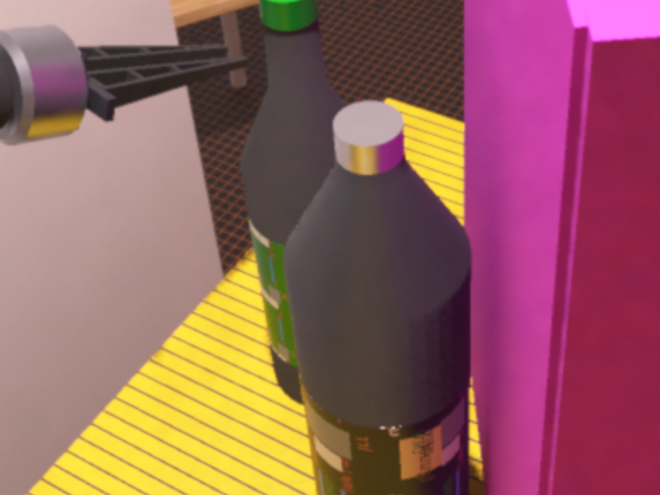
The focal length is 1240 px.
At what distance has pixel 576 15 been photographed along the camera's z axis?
1.061 feet

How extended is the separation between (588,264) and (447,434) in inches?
10.74

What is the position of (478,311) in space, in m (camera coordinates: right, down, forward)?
(0.086, 0.037, 0.721)

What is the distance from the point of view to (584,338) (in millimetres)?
396

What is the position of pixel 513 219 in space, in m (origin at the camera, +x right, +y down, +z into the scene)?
(0.073, -0.011, 0.496)

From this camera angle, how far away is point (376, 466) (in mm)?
630

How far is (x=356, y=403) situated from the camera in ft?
1.955

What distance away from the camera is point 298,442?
79.3 cm

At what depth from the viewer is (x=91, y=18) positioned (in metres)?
1.041

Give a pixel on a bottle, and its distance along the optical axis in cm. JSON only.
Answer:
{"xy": [384, 356], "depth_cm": 56.8}

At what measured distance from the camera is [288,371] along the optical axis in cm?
79.5

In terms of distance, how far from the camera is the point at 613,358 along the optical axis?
1.323ft
